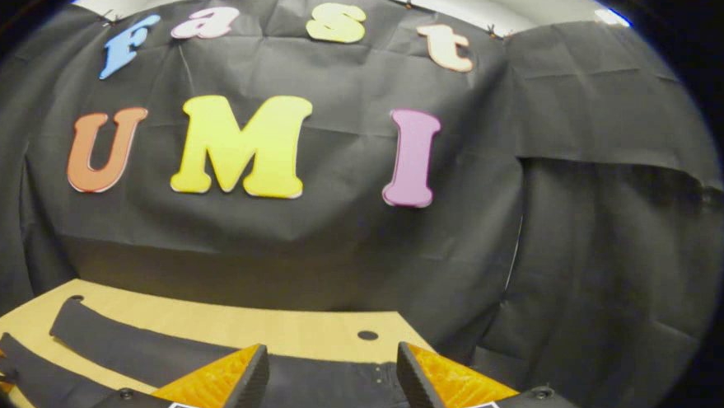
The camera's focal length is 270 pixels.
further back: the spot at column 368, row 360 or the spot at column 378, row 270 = The spot at column 378, row 270
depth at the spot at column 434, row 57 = 74.3 cm
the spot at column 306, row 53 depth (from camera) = 63.6 cm
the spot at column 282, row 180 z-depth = 63.3 cm
